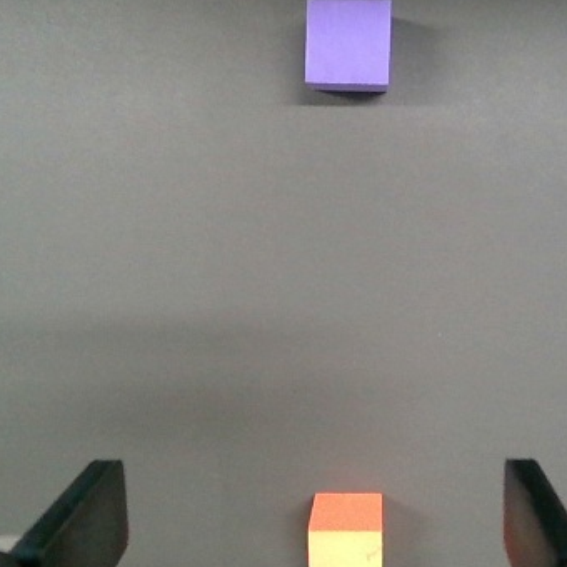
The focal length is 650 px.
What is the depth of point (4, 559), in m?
0.111
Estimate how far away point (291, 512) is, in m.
0.586
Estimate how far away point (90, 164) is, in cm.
54.9
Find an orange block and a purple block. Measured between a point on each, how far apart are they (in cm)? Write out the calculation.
Orange block: pixel (346, 531), depth ≈ 53.1 cm
Purple block: pixel (349, 30), depth ≈ 46.3 cm
Offset across the image ≈ 38.9 cm
Depth offset = 53.1 − 46.3 = 6.8 cm
Total distance = √(offset across the image² + depth offset²) = √(38.9² + 6.8²) = 39.5 cm
